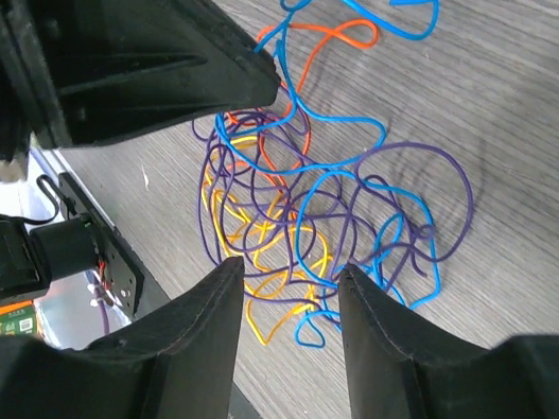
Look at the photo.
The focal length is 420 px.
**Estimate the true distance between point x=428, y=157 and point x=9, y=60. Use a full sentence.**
Point x=428, y=157 and point x=9, y=60 sit about 15.2 cm from each other.

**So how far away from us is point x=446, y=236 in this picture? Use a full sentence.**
The depth of point x=446, y=236 is 18.2 cm.

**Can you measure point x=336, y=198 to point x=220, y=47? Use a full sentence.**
Point x=220, y=47 lies at a distance from point x=336, y=198 of about 10.4 cm.

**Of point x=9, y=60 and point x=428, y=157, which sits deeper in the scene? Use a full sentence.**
In this photo, of point x=9, y=60 and point x=428, y=157, the more distant one is point x=428, y=157.

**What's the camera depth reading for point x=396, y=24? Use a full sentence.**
The distance between the lens and point x=396, y=24 is 17.5 cm.

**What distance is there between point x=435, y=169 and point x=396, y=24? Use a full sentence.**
The direct distance between point x=435, y=169 and point x=396, y=24 works out to 6.4 cm.

